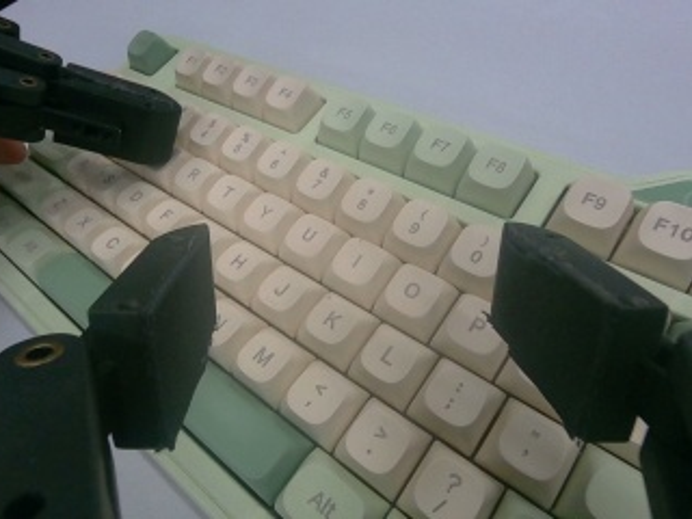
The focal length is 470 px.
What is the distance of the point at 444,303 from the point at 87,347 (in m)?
0.086

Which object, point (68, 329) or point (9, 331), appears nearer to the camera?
point (68, 329)

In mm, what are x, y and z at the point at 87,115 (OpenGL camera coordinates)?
(-85, 47, -149)

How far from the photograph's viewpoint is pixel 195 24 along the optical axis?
11.42 inches

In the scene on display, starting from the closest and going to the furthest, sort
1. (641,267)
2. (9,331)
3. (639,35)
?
(641,267), (9,331), (639,35)

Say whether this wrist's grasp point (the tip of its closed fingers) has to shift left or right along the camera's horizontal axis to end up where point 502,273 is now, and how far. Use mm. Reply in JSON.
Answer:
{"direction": "right", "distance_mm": 27}

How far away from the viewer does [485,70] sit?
0.716 feet

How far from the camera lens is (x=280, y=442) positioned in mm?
112

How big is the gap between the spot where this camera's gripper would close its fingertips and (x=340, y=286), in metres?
0.021

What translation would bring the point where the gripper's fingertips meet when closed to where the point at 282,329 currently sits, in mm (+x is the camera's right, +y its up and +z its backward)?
(-21, -11, -19)

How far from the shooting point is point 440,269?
13.0cm

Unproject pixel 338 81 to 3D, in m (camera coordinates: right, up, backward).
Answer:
(-0.004, 0.089, -0.233)

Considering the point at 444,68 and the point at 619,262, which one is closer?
the point at 619,262

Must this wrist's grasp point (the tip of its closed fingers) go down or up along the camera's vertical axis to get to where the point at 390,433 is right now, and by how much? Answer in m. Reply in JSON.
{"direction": "down", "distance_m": 0.031}

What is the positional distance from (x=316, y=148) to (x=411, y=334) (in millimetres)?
78

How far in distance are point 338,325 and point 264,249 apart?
4.0cm

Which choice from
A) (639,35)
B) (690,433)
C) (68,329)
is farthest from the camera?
(639,35)

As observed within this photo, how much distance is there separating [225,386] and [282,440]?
23 millimetres

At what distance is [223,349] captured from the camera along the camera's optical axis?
127 millimetres

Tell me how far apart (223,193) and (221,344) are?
55mm

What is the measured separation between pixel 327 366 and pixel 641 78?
179 millimetres

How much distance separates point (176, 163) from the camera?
17.2 centimetres

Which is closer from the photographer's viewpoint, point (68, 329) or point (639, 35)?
point (68, 329)

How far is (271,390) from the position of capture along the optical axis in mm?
119

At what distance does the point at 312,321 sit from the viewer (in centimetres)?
12.6

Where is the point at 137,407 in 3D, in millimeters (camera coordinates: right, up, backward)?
(-29, -20, -63)

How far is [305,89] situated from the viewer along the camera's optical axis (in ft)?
0.563
